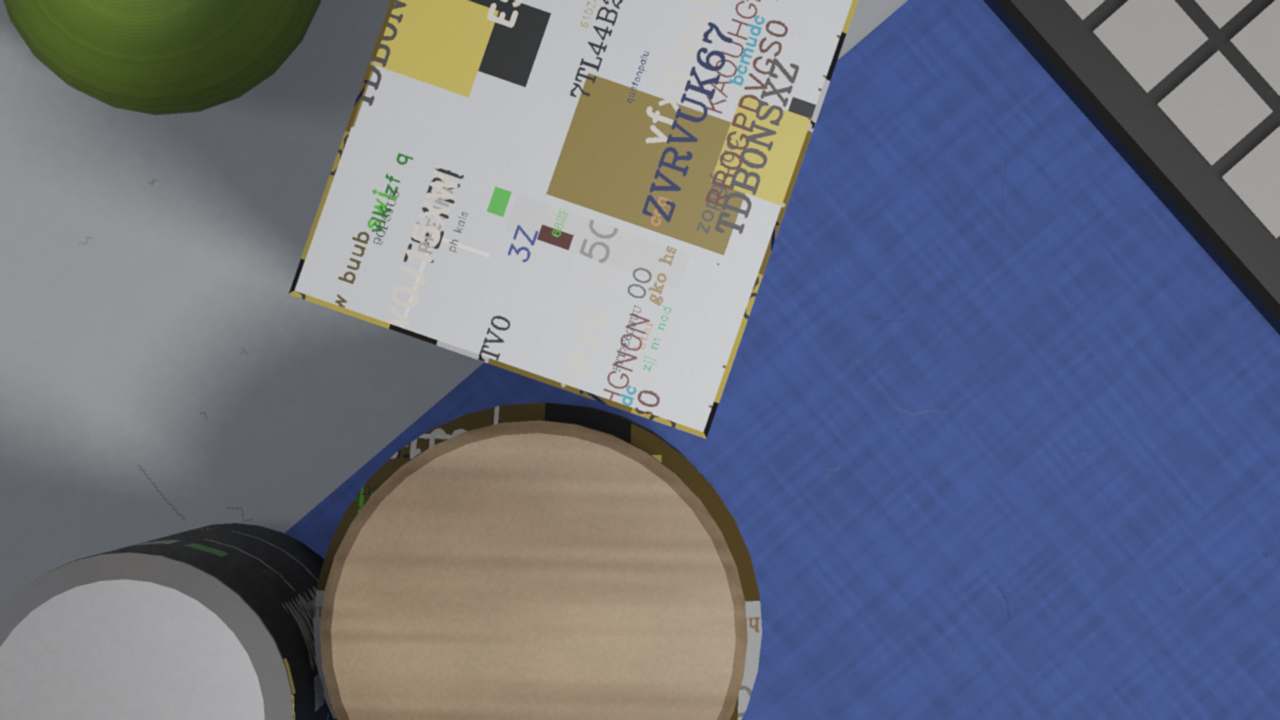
Query: The surface at (771, 56) is it farther from camera than the surface at (101, 75)?
A. No
B. Yes
Result: A
Query: How distant is the surface at (101, 75) from the surface at (290, 672)?
A. 27.1 centimeters
B. 14.0 centimeters
C. 52.4 centimeters
D. 7.2 centimeters
Result: B
Query: Give an estimate of the distance between the surface at (729, 27) and the surface at (771, 56).
Result: 0.7 centimeters.
Query: Where along the depth axis is the surface at (721, 696), counting from the camera?
A. 31.9 centimeters
B. 49.2 centimeters
Result: B
Query: What's the z-distance of the surface at (290, 672) from the camera?
A. 48.8 centimeters
B. 32.6 centimeters
Result: A
